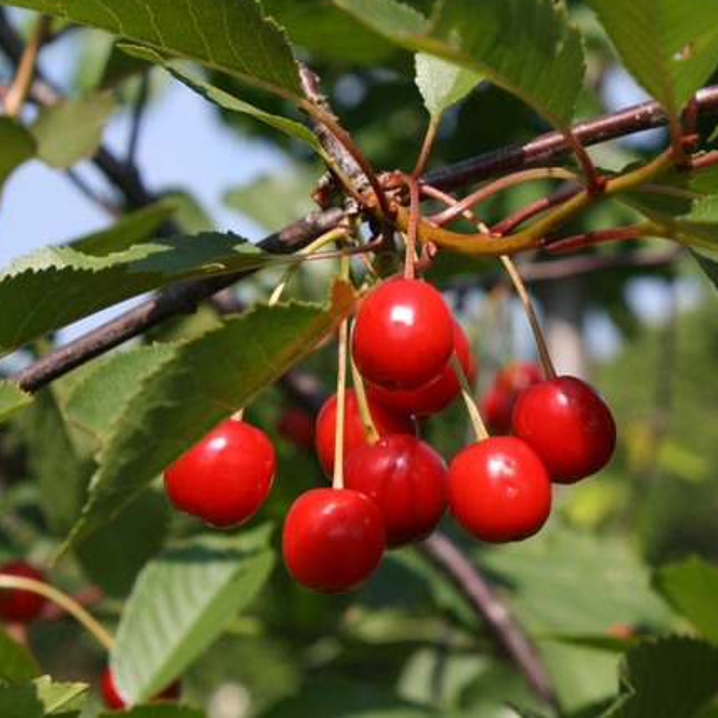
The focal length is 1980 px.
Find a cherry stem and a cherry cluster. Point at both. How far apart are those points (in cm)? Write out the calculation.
Cherry stem: at (339, 406), depth ≈ 36.2 cm
Cherry cluster: at (416, 471), depth ≈ 35.5 cm
Offset across the image ≈ 1.8 cm
Depth offset = 36.2 - 35.5 = 0.7 cm
Total distance = √(offset across the image² + depth offset²) = √(1.8² + 0.7²) = 1.9 cm
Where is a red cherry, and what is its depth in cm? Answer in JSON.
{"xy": [222, 475], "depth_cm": 35.1}
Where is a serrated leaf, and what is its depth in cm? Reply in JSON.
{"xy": [156, 10], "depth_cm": 33.0}
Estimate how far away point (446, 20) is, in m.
0.291
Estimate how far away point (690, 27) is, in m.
0.298
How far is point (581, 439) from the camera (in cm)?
35.7
